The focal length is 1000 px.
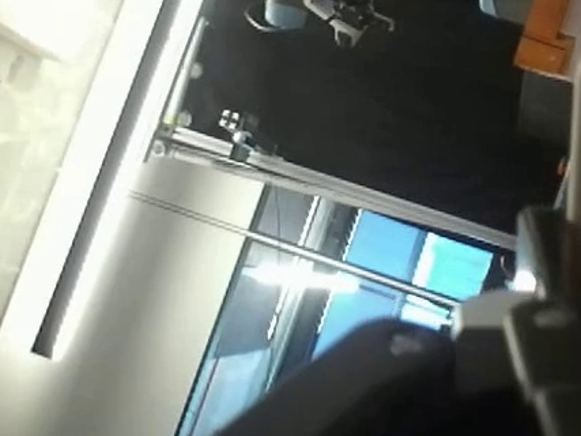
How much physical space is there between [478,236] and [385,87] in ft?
1.56

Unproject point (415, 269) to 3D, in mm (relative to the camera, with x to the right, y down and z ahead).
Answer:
(633, 257, 5008)

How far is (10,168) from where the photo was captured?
473.5 centimetres

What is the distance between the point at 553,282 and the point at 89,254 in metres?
4.59

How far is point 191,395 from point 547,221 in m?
4.86

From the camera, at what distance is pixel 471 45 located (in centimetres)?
263.4

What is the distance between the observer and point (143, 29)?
16.248 feet

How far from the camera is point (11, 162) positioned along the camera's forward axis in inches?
186.62

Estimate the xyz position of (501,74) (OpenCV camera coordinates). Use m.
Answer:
(0.563, -0.384, 2.611)

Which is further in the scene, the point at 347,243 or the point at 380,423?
the point at 347,243

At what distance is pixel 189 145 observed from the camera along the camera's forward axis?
2872mm

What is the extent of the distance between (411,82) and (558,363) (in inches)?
103.05

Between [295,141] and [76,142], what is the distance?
2.49 metres

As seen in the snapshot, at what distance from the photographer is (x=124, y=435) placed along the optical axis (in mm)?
4980

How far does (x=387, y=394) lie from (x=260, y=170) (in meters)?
2.70

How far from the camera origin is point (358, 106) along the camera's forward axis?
107.57 inches

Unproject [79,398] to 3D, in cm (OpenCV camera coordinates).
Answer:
(-98.4, 85.5, 504.0)

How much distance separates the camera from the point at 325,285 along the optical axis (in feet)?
17.06

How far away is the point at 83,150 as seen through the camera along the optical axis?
5.03 meters
